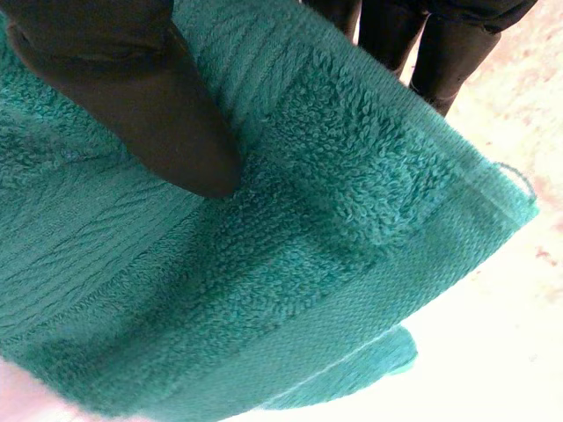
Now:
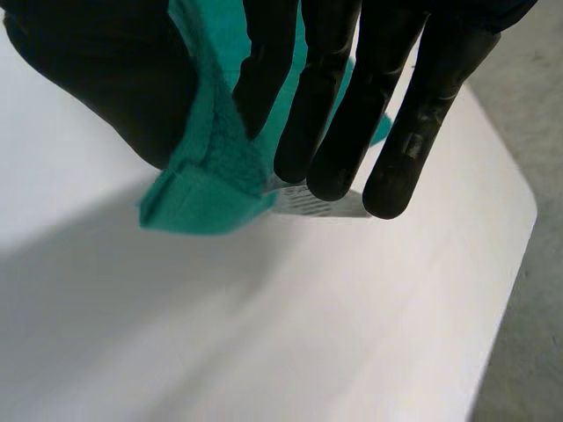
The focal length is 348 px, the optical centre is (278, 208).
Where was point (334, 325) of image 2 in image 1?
out of view
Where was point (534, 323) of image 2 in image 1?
out of view
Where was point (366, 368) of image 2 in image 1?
out of view
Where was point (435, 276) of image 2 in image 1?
out of view
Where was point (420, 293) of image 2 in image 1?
out of view
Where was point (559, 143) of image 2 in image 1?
out of view
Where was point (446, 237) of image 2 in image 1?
out of view
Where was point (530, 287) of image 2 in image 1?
out of view
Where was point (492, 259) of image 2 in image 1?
out of view
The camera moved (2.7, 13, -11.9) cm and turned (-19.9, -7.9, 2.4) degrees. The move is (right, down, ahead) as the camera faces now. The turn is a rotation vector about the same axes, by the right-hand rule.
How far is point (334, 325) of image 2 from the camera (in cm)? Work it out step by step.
Match in image 1: out of view, so can't triangulate
Depth by eye ≈ 27.9 cm
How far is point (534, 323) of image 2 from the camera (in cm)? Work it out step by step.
Match in image 1: out of view, so can't triangulate
Depth by eye ≈ 76.0 cm
